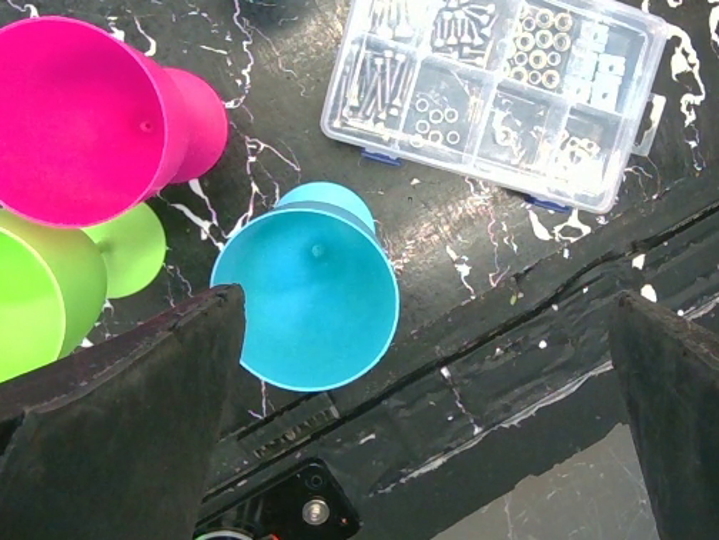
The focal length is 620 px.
<question>After rotating the picture a whole turn, is the pink cup at (90, 126) on the left or right of the blue cup at (304, 257)?
(1) right
(2) left</question>
<answer>2</answer>
<question>From the camera's view, to catch the pink cup at (90, 126) before it topples sideways into the blue cup at (304, 257), put the support on its left or right side?
(1) right
(2) left</question>
<answer>1</answer>
